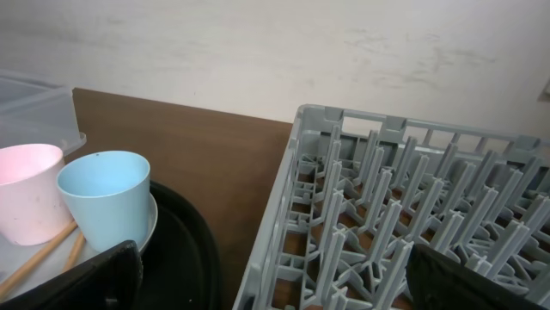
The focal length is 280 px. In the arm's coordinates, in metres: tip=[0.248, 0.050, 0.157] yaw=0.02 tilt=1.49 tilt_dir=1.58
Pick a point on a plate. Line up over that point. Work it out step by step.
Plate: pixel (15, 255)
Going straight down, the gripper lands: below the image
Gap right in the image ≈ -0.246 m
Gap up in the image ≈ 0.125 m
Image right, in the arm's axes = (cos(yaw), sin(yaw)) = (cos(0.02), sin(0.02)) = (1.000, 0.020)
Image up, in the arm's axes = (-sin(yaw), cos(yaw)) = (-0.020, 1.000)
Move = gap right × image right + gap up × image up = -0.246 × (1.000, 0.020) + 0.125 × (-0.020, 1.000) = (-0.248, 0.120) m
New position = tip + move = (0.248, 0.050) + (-0.248, 0.120) = (0.000, 0.170) m
Length of the move = √((-0.248)² + 0.120²) = 0.276 m
Lined up before moving (within 0.02 m)? 0.276 ≥ 0.02, so no
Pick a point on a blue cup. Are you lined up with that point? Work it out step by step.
Blue cup: pixel (104, 180)
Going straight down, the gripper lands: below the image
Gap right in the image ≈ -0.178 m
Gap up in the image ≈ 0.185 m
Image right, in the arm's axes = (cos(yaw), sin(yaw)) = (cos(0.02), sin(0.02)) = (1.000, 0.020)
Image up, in the arm's axes = (-sin(yaw), cos(yaw)) = (-0.020, 1.000)
Move = gap right × image right + gap up × image up = -0.178 × (1.000, 0.020) + 0.185 × (-0.020, 1.000) = (-0.182, 0.181) m
New position = tip + move = (0.248, 0.050) + (-0.182, 0.181) = (0.066, 0.231) m
Length of the move = √((-0.182)² + 0.181²) = 0.257 m
Lined up (within 0.02 m)? 0.257 ≥ 0.02, so no
